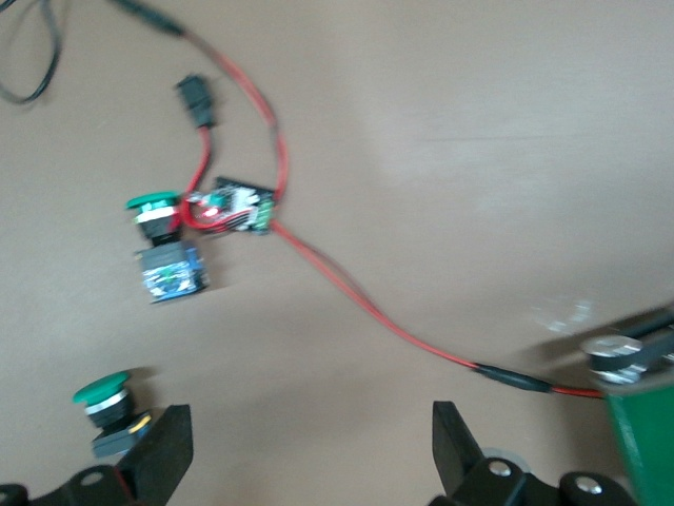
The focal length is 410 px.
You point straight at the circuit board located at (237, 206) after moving 2.6 inches to the left and 3.5 inches up.
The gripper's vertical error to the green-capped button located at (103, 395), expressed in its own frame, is 2.1 inches down.
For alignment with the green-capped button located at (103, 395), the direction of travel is left.
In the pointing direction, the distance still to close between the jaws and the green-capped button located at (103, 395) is 5.3 inches.
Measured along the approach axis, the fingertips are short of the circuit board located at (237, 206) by 5.8 inches.
